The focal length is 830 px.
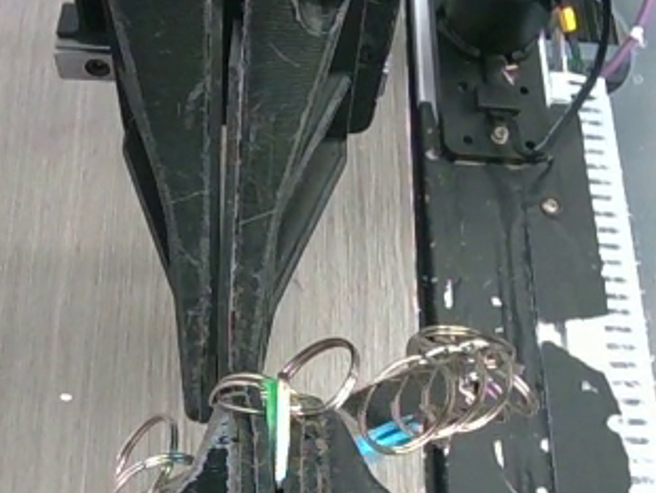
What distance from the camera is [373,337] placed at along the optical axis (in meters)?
0.464

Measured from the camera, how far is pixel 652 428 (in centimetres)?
46.5

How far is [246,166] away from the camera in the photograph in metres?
0.150

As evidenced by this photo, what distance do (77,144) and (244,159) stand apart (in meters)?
0.363

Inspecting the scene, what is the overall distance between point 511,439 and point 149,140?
0.352 metres

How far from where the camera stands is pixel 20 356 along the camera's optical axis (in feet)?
1.398

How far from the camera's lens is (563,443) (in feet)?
1.482

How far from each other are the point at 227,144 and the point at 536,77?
16.76 inches

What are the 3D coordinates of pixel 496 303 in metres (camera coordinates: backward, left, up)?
(-0.484, -0.097, -0.034)

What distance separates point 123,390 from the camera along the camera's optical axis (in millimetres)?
427

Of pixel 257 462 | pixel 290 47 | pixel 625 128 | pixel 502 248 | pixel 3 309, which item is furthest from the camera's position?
pixel 625 128

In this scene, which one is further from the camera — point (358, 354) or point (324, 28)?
point (358, 354)

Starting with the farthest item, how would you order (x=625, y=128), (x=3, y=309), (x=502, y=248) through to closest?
(x=625, y=128) → (x=502, y=248) → (x=3, y=309)

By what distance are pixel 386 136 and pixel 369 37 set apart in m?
0.335

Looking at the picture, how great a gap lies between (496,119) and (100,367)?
11.15 inches

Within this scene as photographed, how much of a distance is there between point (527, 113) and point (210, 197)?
0.418 m

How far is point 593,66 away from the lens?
1.803 feet

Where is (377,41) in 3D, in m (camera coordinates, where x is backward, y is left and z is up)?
(-0.193, -0.011, 0.046)

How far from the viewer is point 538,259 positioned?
1.640 feet

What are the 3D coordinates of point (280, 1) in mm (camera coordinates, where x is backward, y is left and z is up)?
(-143, 8, 41)

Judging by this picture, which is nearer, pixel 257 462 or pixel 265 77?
pixel 257 462

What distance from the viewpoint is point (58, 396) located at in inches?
16.56

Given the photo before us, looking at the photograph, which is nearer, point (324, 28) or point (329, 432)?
point (329, 432)
